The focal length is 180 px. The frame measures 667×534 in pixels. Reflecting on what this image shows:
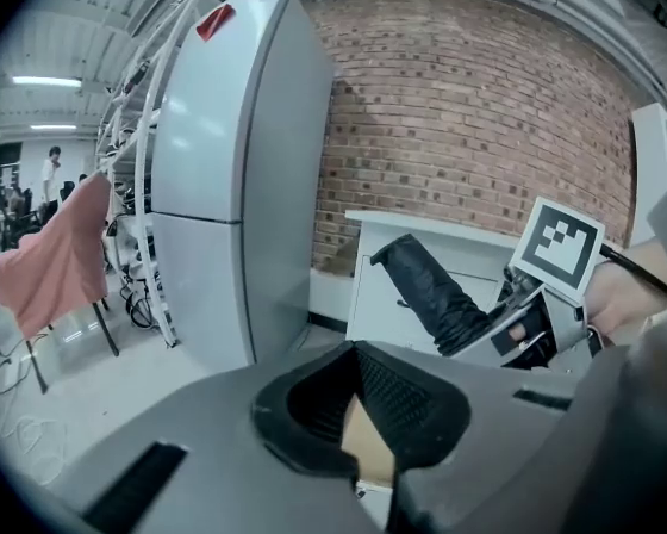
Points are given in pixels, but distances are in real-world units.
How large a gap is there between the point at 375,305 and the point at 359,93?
1.026 m

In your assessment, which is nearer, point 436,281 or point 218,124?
point 436,281

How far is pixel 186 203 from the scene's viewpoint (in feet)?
1.450

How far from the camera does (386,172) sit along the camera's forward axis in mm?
784

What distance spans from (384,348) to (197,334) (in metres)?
0.840

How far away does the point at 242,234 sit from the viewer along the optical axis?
470 mm

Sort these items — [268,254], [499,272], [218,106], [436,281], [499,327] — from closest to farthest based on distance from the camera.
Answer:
[499,327] → [436,281] → [499,272] → [218,106] → [268,254]

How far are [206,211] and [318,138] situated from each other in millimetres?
609

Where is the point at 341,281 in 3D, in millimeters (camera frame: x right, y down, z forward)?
(44, 86, 1025)

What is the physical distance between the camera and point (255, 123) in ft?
1.236

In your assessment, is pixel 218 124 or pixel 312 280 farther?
pixel 312 280

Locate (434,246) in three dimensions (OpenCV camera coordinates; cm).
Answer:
(20.0, -4.0, 32.4)

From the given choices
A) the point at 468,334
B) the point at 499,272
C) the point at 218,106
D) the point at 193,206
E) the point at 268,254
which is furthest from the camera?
the point at 268,254

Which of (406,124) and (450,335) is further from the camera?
(406,124)

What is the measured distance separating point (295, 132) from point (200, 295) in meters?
0.660

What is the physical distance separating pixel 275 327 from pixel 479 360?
77.4cm

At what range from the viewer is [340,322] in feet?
3.560

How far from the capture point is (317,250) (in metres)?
1.046

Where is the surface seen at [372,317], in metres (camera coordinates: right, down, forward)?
(0.094, 0.126, 0.429)

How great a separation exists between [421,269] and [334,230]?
2.638ft

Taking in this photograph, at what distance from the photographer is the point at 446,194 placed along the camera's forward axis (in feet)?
2.363

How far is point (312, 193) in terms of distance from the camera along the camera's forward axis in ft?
2.726

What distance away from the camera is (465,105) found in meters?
0.535
